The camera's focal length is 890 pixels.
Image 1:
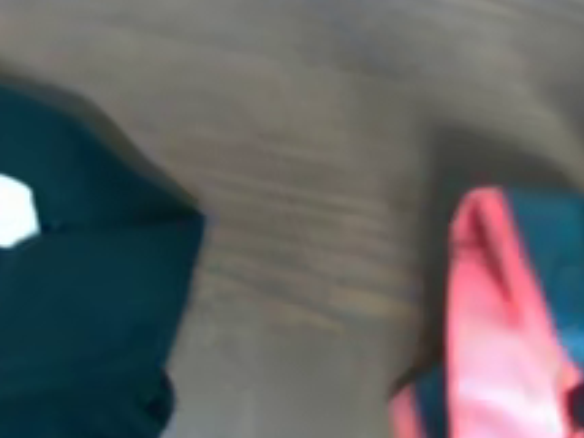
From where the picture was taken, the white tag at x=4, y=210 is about 41.5 cm away.
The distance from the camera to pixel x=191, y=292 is 43.8 cm.
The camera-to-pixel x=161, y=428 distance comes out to 39.3 cm.
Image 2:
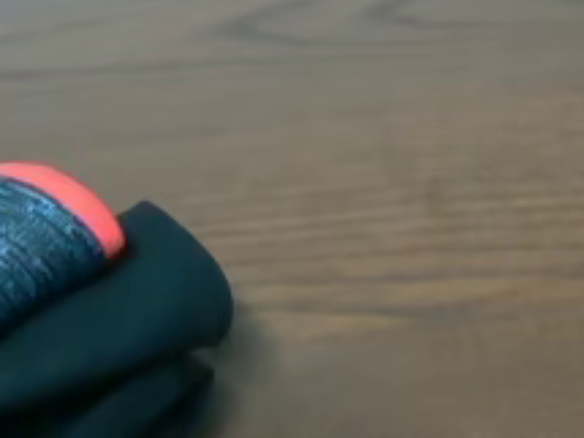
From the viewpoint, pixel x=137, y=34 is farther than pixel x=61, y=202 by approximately 29.0 cm.
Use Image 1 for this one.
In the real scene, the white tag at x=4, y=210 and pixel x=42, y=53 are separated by 10.1 cm, point to point.
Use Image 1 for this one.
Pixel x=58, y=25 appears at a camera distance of 48.2 cm.
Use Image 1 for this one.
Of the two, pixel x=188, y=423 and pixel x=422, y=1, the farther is pixel x=422, y=1.
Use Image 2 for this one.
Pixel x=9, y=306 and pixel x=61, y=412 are 3.0 cm apart.
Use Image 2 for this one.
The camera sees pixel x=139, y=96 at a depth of 48.3 cm.
